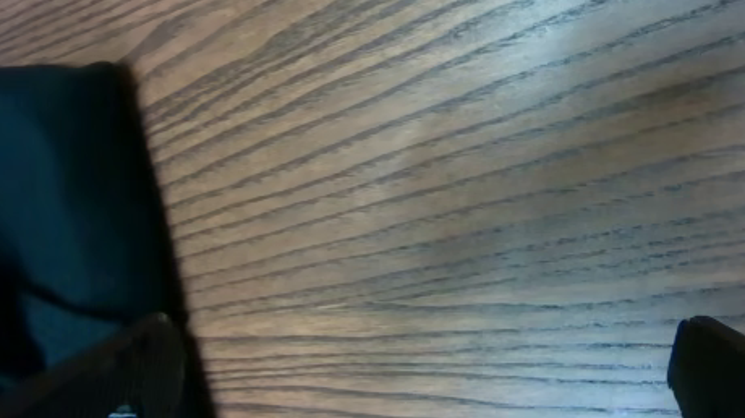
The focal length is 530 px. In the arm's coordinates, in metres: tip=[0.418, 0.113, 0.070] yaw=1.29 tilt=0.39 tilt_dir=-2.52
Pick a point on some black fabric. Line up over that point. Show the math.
Black fabric: pixel (44, 271)
Where the gripper would land: (502, 216)
Error right in the picture ≈ -0.171 m
Error up in the picture ≈ -0.032 m
Picture right, in the arm's axes = (cos(yaw), sin(yaw)) = (cos(1.29), sin(1.29)) = (0.277, 0.961)
Picture up, in the arm's axes = (-sin(yaw), cos(yaw)) = (-0.961, 0.277)
Move = error right · picture right + error up · picture up = -0.171 · (0.277, 0.961) + (-0.032) · (-0.961, 0.277) = (-0.017, -0.173) m
New position = tip + move = (0.418, 0.113) + (-0.017, -0.173) = (0.401, -0.060) m
Distance to move = √((-0.017)² + (-0.173)²) = 0.174 m
Lined up before moving (within 0.02 m)? 0.174 ≥ 0.02, so no
